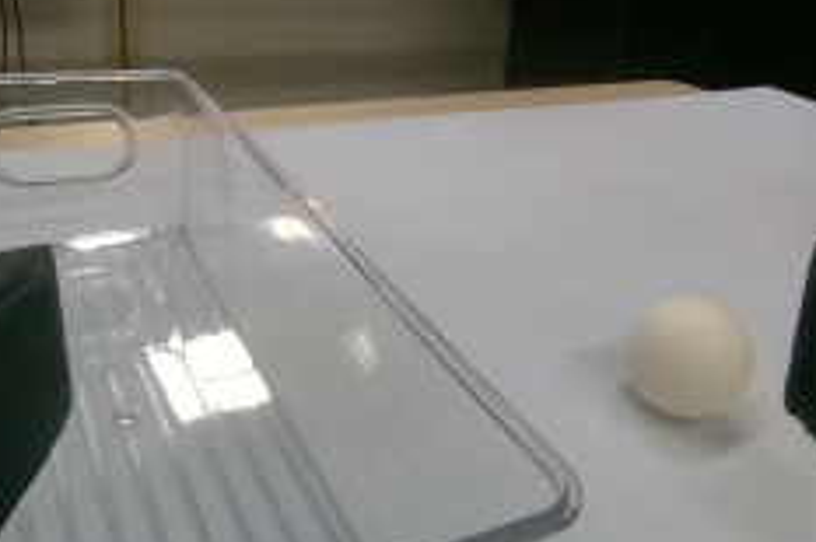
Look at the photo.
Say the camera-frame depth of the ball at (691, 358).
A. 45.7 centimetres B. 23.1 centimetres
B
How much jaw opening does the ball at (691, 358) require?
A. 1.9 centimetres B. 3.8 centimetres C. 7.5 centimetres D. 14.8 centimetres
B
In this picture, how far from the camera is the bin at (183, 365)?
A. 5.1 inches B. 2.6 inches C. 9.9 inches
C
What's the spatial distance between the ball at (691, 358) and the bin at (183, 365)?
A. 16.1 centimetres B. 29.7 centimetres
A
